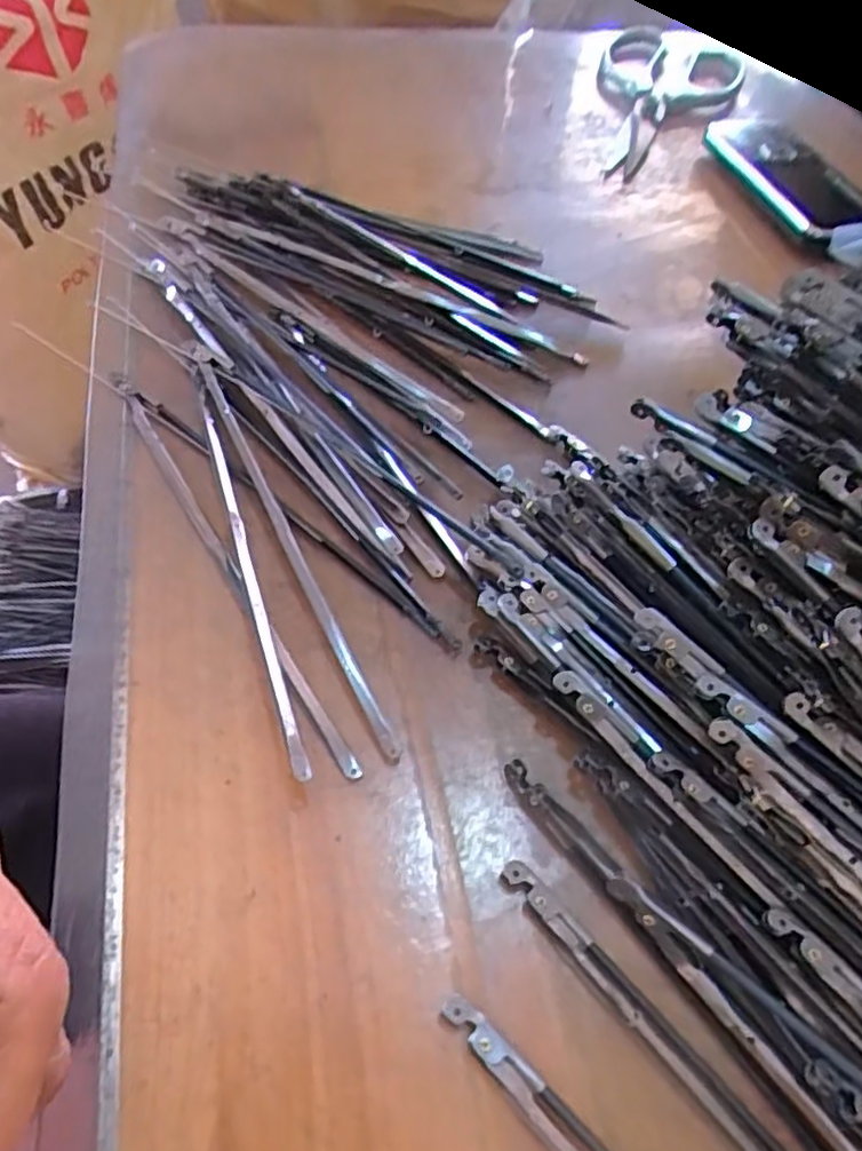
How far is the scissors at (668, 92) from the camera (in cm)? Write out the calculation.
Opposite edges: (627, 28), (627, 183)
Real size across the view ≈ 10.2 cm
Size in the image = 183 - 28 = 155 px
Focal length ≈ 740 px
Depth = focal length × real size / size in the image = 740 × 10.2 / 155 = 48.7 cm
